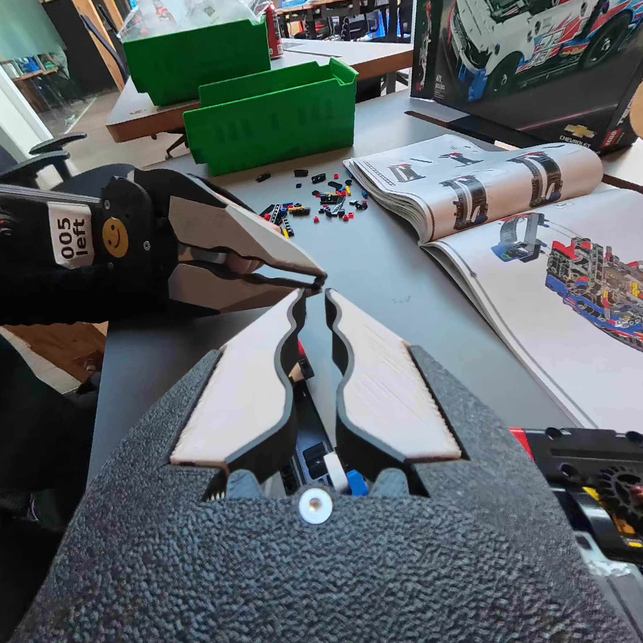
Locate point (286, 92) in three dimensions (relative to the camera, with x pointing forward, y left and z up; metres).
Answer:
(0.444, 0.055, 0.354)

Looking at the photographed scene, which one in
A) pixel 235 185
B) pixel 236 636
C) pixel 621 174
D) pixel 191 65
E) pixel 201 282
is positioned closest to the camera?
pixel 236 636

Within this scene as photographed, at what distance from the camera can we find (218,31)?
1.816 feet

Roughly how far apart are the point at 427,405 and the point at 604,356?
0.212 meters

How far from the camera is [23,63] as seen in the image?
13.046ft

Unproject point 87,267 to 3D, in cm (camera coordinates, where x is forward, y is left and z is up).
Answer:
(27.5, 22.7, 5.3)

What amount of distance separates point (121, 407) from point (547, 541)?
27.4 centimetres

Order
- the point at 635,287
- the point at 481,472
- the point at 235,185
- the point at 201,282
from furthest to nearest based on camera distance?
1. the point at 235,185
2. the point at 635,287
3. the point at 201,282
4. the point at 481,472

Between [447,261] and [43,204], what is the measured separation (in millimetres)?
303

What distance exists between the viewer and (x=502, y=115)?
48.7cm

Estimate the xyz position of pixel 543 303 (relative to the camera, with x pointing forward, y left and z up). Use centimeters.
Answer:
(23.2, -17.6, 1.4)

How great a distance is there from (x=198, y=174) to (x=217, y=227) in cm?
47.9

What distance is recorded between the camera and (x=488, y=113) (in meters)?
0.512

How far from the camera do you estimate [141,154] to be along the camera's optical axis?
2.942m

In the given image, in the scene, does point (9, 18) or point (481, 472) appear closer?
point (481, 472)

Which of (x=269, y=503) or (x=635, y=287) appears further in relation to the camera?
(x=635, y=287)

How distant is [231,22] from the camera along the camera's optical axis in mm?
547

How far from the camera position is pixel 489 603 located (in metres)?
0.041

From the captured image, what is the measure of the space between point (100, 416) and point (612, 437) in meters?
0.326

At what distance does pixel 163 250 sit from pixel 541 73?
1.842 feet

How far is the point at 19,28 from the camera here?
13.096ft

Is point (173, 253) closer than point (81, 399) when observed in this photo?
Yes

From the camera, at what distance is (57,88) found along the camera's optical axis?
14.760 feet
